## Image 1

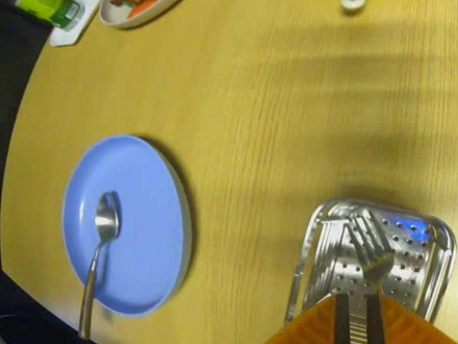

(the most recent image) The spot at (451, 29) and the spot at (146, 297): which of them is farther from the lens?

the spot at (146, 297)

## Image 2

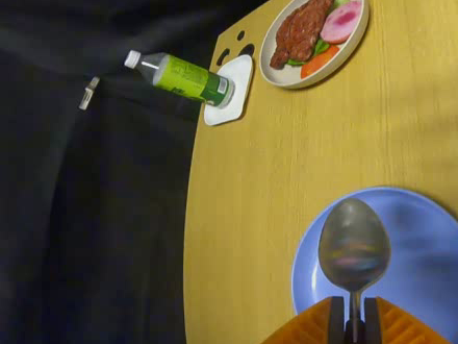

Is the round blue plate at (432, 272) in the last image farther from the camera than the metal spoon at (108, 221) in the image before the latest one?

no

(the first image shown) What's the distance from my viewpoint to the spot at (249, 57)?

32.8 cm

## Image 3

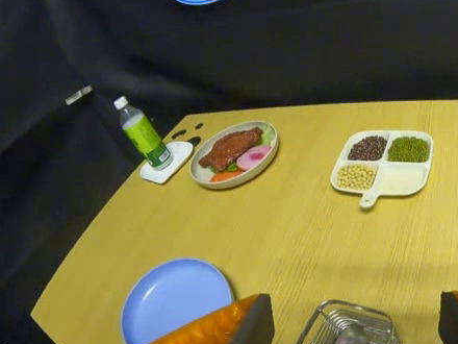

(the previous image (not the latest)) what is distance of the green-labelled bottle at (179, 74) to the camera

56.6 cm

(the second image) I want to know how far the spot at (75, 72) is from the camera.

93.0 cm

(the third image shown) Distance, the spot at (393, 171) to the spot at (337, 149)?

14.7 cm

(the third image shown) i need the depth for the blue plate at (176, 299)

48.2 cm

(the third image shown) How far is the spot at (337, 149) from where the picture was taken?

59.8 cm

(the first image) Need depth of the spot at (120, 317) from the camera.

38.6 cm

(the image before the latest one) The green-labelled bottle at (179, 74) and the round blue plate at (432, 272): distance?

50.6 cm

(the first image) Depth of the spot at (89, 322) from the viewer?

34.2 cm

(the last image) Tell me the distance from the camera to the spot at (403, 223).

39.8 cm

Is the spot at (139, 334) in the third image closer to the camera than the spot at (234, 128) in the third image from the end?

no

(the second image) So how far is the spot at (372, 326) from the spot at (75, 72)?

106.4 cm

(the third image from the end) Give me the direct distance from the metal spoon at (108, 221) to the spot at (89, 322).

13.9 cm

